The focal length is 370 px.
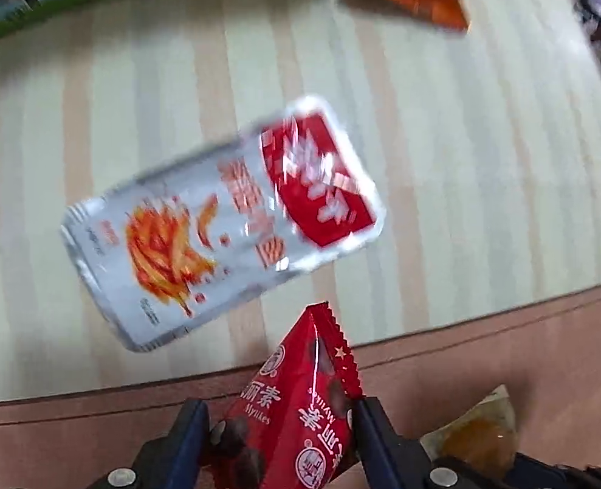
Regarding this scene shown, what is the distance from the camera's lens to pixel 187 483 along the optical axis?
75 millimetres

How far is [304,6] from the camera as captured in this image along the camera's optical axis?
0.194 meters

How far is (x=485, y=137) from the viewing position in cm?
22.6

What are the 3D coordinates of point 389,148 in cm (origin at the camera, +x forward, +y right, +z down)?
(20.6, 5.1, -5.6)

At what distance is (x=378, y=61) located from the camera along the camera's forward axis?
0.671 feet

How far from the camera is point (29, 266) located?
0.156m

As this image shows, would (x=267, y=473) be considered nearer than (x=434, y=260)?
Yes

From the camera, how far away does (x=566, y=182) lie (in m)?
0.252

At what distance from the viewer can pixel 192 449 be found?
0.278ft

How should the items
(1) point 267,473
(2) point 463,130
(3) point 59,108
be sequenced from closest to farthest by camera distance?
1. (1) point 267,473
2. (3) point 59,108
3. (2) point 463,130

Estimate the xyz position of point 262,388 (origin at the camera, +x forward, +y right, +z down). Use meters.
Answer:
(0.101, -0.011, 0.041)

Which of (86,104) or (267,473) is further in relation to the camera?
(86,104)

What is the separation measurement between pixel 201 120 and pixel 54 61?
10.0cm

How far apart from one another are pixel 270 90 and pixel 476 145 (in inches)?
5.36

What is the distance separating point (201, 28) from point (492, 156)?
0.198 m

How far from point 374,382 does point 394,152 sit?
13.3 centimetres

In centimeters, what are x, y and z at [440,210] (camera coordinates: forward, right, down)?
(21.5, 8.5, -2.3)

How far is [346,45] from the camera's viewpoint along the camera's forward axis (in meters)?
0.199

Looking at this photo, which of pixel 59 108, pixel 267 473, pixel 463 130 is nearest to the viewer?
pixel 267 473

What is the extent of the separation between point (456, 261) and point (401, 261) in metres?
0.040

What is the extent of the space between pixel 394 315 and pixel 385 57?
156 millimetres

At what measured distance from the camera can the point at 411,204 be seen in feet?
0.690
